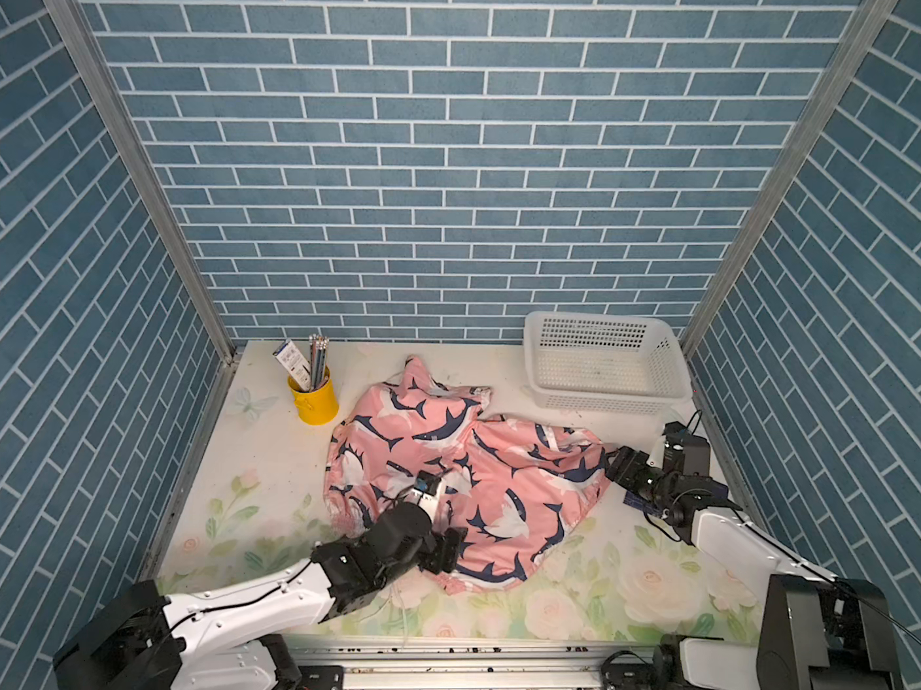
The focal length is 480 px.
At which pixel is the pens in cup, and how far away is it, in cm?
(318, 345), 99.8 cm
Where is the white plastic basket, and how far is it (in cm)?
(587, 362), 121.4 cm
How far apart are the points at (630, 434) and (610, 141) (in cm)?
59.1
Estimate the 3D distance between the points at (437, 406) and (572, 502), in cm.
34.3
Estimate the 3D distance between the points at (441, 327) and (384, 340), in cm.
15.4
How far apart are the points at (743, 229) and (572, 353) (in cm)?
44.1
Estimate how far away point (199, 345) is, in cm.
114.0
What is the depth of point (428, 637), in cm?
80.6
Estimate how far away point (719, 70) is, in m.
0.79
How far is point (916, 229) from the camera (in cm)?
66.6
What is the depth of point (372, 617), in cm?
82.6
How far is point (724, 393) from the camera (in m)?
1.12
